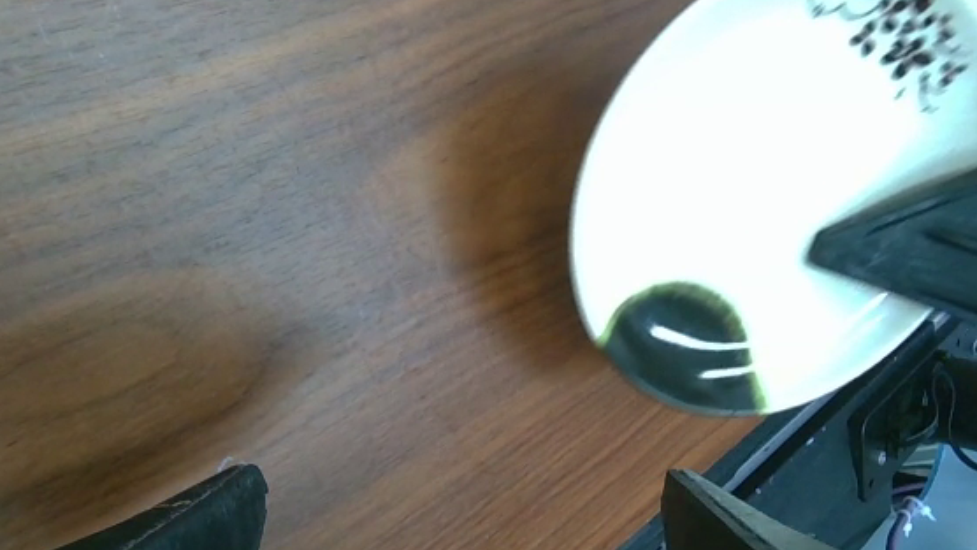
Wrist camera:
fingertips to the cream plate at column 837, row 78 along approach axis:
5.1 inches
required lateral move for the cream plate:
right
